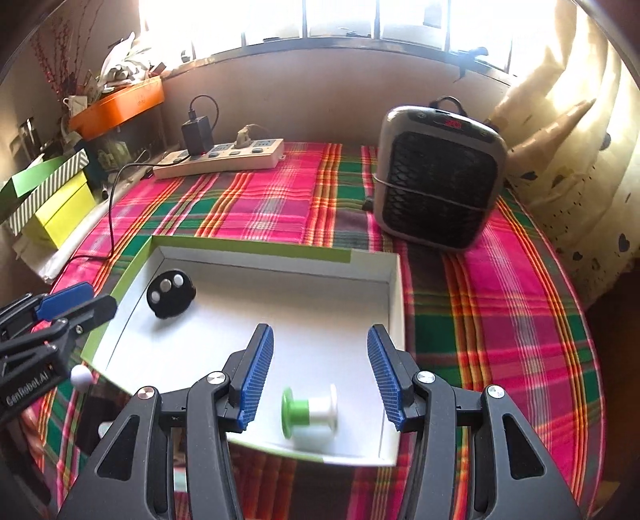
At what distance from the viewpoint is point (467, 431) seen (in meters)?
0.122

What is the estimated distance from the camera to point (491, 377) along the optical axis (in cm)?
14.5

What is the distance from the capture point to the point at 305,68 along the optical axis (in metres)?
0.365

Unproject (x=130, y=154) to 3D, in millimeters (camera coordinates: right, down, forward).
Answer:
(-443, -268, 408)

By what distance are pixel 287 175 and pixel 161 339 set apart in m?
0.275

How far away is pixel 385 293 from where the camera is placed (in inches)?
7.85

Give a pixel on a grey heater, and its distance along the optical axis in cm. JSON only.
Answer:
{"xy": [438, 176], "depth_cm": 17.5}

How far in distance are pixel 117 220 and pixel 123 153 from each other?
22.8 centimetres

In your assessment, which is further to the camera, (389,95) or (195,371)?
(389,95)

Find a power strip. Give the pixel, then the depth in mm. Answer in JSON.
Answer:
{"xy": [220, 158], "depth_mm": 352}

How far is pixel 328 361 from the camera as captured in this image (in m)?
0.165

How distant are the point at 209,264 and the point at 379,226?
17.5 centimetres

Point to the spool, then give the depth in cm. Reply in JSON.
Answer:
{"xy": [310, 412], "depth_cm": 11.1}

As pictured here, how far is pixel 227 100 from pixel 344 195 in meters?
0.393

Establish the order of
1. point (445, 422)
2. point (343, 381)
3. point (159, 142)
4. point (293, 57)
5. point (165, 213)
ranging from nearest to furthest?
point (445, 422), point (343, 381), point (165, 213), point (293, 57), point (159, 142)

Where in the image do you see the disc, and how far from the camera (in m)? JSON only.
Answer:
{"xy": [170, 294], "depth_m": 0.183}

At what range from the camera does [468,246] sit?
206 millimetres

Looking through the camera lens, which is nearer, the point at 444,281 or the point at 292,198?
the point at 444,281

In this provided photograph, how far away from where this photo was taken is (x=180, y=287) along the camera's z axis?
0.187 metres

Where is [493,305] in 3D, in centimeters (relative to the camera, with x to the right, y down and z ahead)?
(16.6, 3.5, 18.8)

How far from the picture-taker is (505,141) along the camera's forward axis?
0.307 metres
